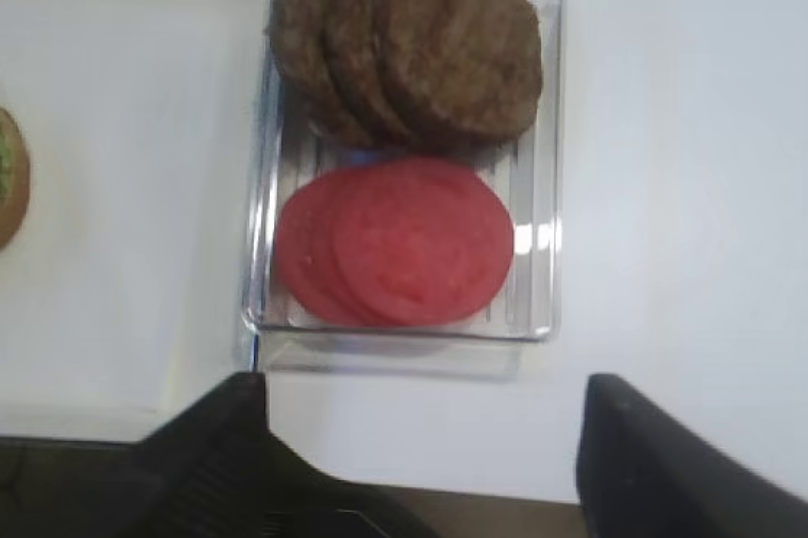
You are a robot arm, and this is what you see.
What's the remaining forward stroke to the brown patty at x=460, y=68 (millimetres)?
230 millimetres
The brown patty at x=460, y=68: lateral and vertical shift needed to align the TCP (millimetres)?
right 17 millimetres and up 39 millimetres
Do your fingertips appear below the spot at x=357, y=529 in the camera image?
no
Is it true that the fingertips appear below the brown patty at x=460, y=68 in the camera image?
yes
